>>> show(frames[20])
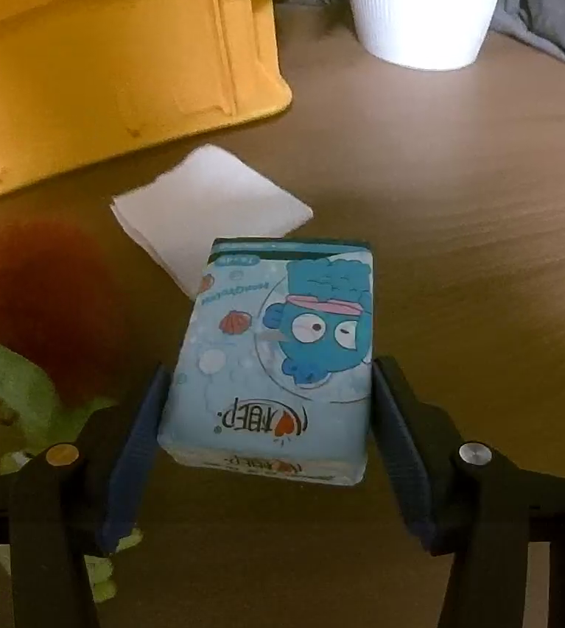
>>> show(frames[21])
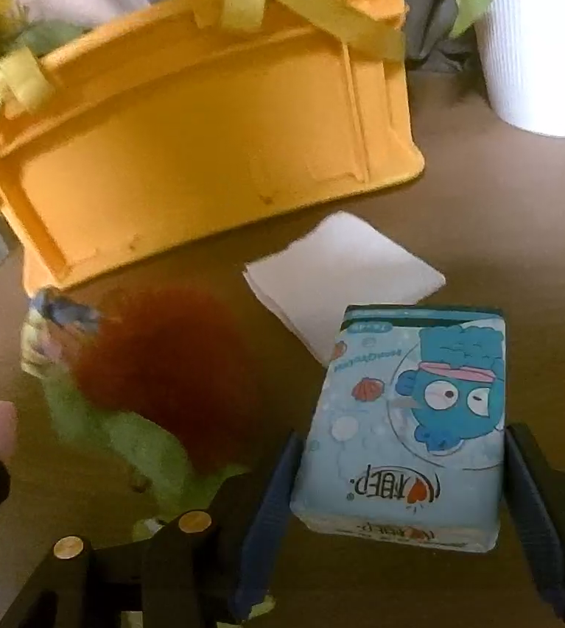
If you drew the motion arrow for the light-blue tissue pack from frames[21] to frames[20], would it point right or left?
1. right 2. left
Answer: 2
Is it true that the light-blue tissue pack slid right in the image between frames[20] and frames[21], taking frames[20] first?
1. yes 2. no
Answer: 1
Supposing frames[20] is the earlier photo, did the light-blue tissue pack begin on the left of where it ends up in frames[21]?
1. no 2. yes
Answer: 2
